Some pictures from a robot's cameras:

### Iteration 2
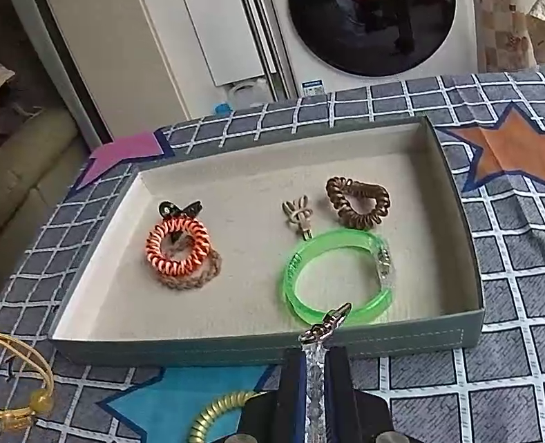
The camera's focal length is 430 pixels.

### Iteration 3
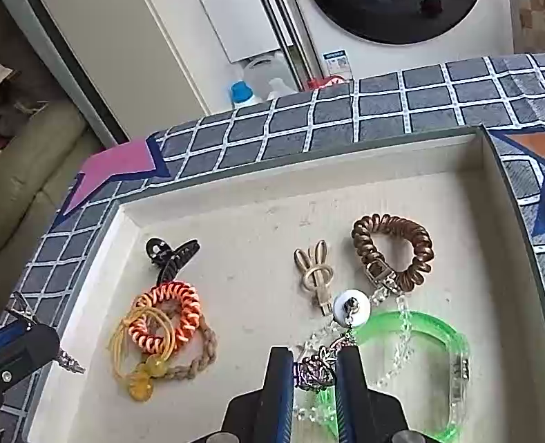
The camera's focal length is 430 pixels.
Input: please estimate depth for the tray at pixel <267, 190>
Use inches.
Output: approx. 12.2 inches
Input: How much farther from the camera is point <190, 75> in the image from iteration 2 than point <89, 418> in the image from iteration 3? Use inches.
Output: 37.2 inches
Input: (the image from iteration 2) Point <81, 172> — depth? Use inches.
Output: approx. 21.7 inches
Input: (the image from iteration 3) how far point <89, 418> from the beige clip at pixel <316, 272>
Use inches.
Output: approx. 7.0 inches
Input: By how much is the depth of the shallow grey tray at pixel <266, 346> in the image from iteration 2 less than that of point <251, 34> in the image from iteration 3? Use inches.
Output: 38.0 inches
